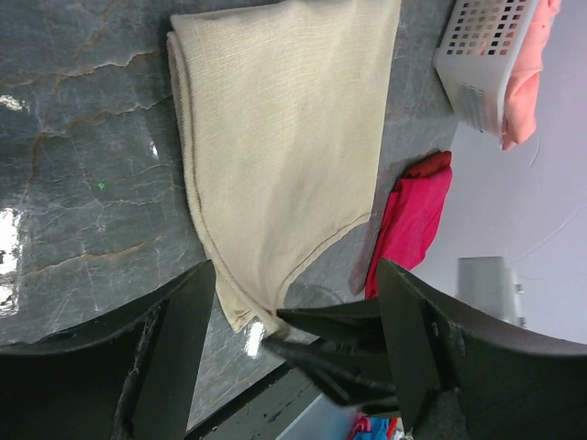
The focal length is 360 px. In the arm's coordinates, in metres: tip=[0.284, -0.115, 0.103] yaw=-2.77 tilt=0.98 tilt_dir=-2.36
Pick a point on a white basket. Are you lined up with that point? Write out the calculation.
White basket: pixel (477, 56)
Going straight down, the gripper lands at: (152, 202)
Gap right in the picture ≈ 0.440 m
Gap up in the picture ≈ 0.039 m
Picture right, in the arm's axes = (cos(yaw), sin(yaw)) = (cos(-2.77), sin(-2.77)) = (-0.932, -0.363)
Picture up, in the arm's axes = (-sin(yaw), cos(yaw)) = (0.363, -0.932)
Move = gap right × picture right + gap up × picture up = 0.440 × (-0.932, -0.363) + 0.039 × (0.363, -0.932) = (-0.396, -0.196) m
Target = tip + move = (0.284, -0.115) + (-0.396, -0.196) = (-0.112, -0.311) m
Distance to move = √((-0.396)² + (-0.196)²) = 0.442 m
Lined up (within 0.02 m)? 0.442 ≥ 0.02, so no
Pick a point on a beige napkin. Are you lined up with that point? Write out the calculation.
Beige napkin: pixel (283, 137)
Going straight down, the gripper lands at: (152, 202)
Gap right in the picture ≈ 0.107 m
Gap up in the picture ≈ 0.011 m
Picture right, in the arm's axes = (cos(yaw), sin(yaw)) = (cos(-2.77), sin(-2.77)) = (-0.932, -0.363)
Picture up, in the arm's axes = (-sin(yaw), cos(yaw)) = (0.363, -0.932)
Move = gap right × picture right + gap up × picture up = 0.107 × (-0.932, -0.363) + 0.011 × (0.363, -0.932) = (-0.096, -0.049) m
Target = tip + move = (0.284, -0.115) + (-0.096, -0.049) = (0.188, -0.164) m
Distance to move = √((-0.096)² + (-0.049)²) = 0.108 m
Lined up (within 0.02 m)? 0.108 ≥ 0.02, so no
